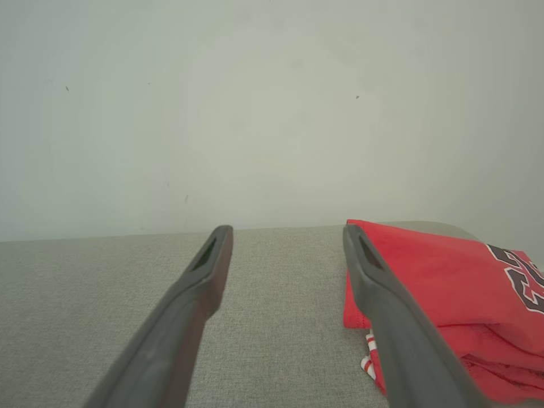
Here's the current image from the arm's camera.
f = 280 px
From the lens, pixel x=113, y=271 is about 376 millimeters away.
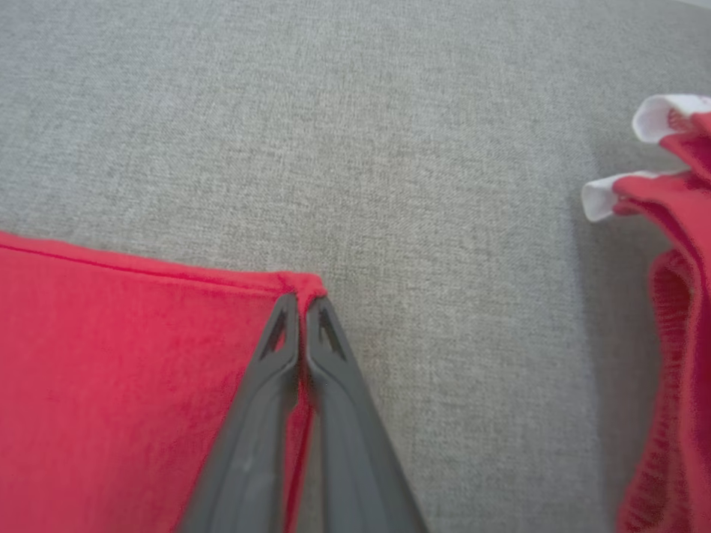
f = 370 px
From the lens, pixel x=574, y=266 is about 122 millimeters away.
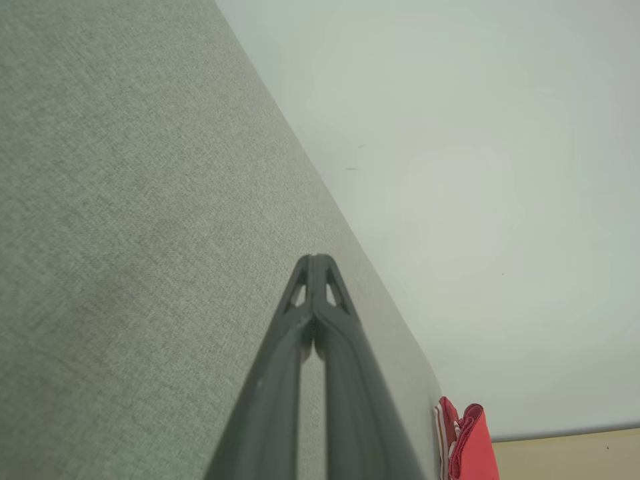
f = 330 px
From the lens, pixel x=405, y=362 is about 489 millimeters away.
